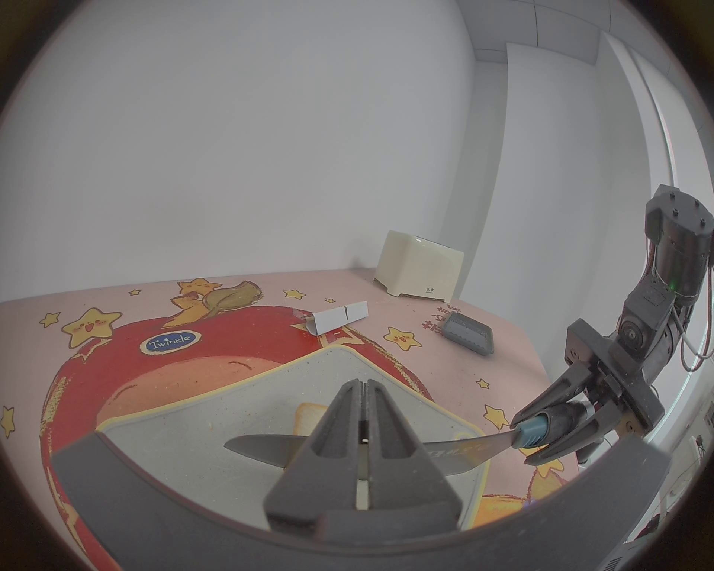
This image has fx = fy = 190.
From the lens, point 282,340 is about 8.4 inches away.
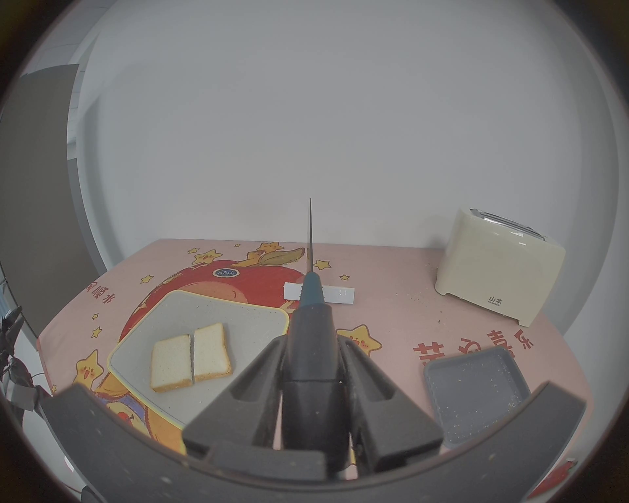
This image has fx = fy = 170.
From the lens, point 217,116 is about 13.6 inches away.
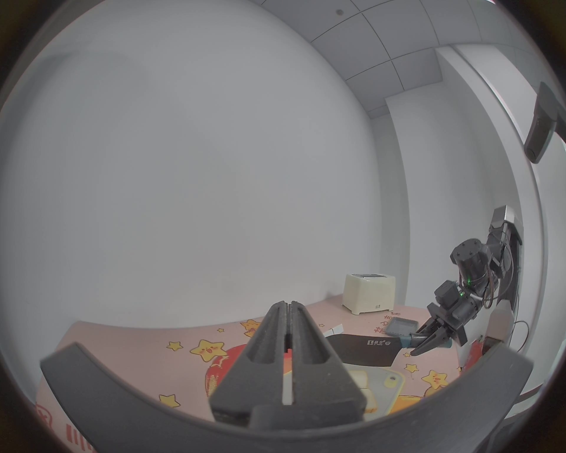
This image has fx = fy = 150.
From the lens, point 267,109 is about 22.3 inches away.
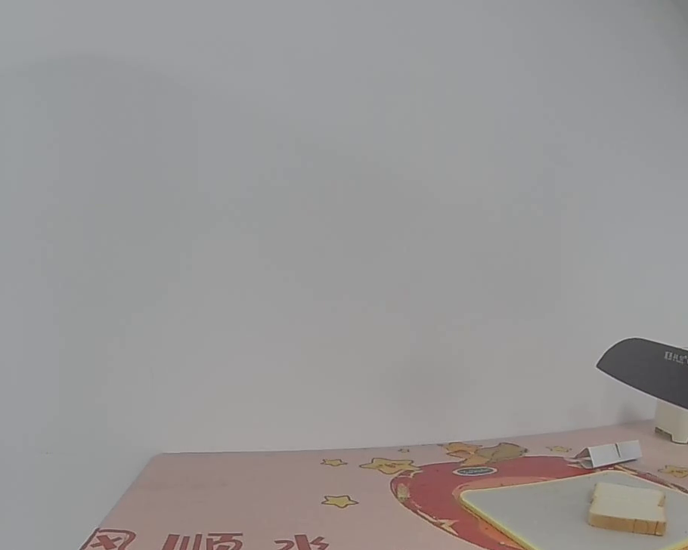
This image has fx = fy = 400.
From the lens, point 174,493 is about 14.1 inches away.
